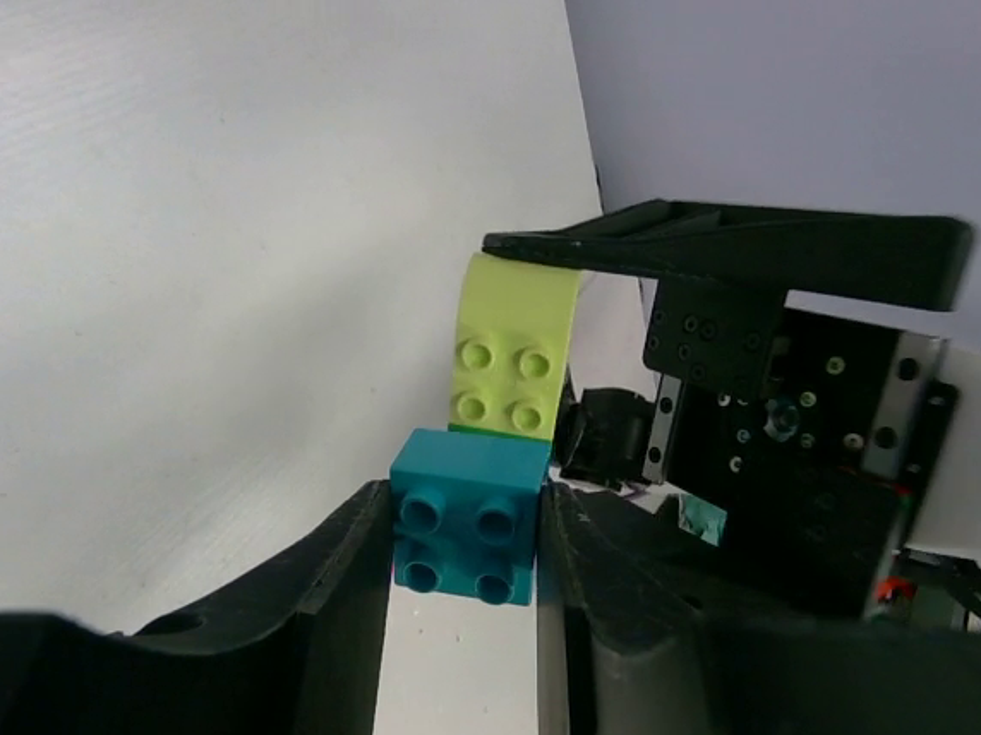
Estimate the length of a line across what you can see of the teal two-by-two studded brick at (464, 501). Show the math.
Actual size ≈ 3.5 cm
Endpoints: (452, 593), (474, 434)
Size in the image = √((474 - 452)² + (593 - 434)²) = 161 px
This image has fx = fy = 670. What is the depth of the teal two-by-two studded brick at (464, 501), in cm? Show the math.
Depth = focal length × actual size / size in the image = 670 × 3.5 / 161 = 14.6 cm
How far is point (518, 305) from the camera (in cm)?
18.6
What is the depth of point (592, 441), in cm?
54.3
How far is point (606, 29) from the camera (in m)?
0.647
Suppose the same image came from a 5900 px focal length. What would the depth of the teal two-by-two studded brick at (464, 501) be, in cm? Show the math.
Depth = focal length × actual size / size in the image = 5900 × 3.5 / 161 = 128.3 cm
